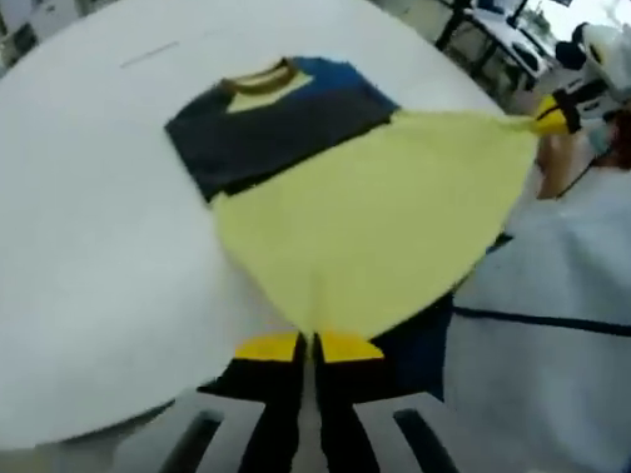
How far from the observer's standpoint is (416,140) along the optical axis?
0.32 meters

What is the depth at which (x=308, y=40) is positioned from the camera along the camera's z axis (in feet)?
1.43

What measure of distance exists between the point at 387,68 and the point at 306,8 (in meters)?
0.31

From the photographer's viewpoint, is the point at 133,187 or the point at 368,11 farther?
the point at 368,11

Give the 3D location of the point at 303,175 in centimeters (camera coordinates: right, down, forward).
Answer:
(-1.4, -7.0, 30.0)

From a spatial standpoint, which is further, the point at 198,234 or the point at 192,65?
the point at 192,65

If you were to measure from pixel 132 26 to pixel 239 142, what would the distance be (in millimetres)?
563

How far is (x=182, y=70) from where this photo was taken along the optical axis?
1.166 ft

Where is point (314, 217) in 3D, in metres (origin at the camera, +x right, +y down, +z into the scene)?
(-0.001, -0.019, 0.259)

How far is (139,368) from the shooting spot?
0.22 m

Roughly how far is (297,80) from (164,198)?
27.4 centimetres

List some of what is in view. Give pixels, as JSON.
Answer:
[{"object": "white table", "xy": [46, 214]}, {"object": "yellow T-shirt", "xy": [377, 214]}]

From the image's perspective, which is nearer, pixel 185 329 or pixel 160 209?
pixel 185 329

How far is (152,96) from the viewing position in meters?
0.33

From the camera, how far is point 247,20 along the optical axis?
44.0 centimetres

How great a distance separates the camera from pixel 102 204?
0.26 metres

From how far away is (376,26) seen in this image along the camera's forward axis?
0.51 metres

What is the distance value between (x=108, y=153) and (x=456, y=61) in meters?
2.83
